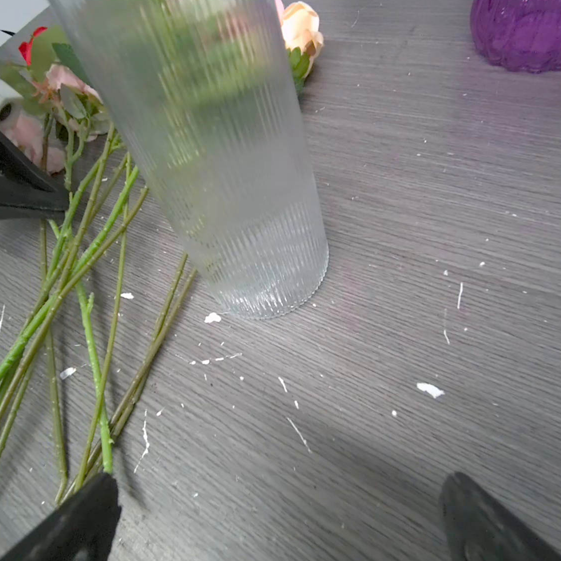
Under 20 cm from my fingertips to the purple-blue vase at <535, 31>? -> no
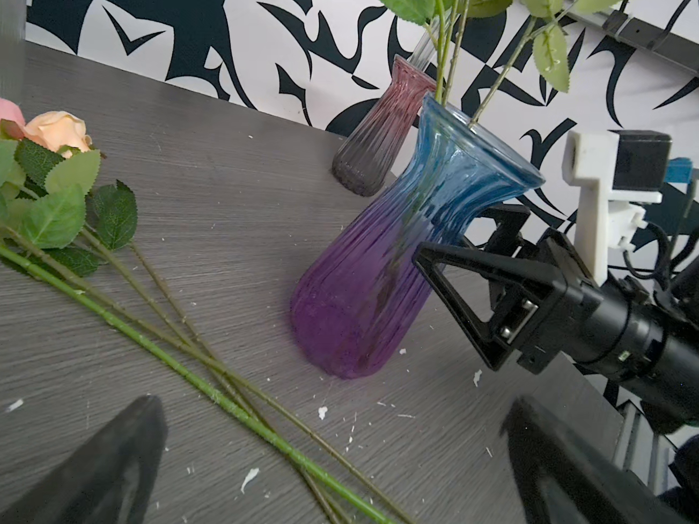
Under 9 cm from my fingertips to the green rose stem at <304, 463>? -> no
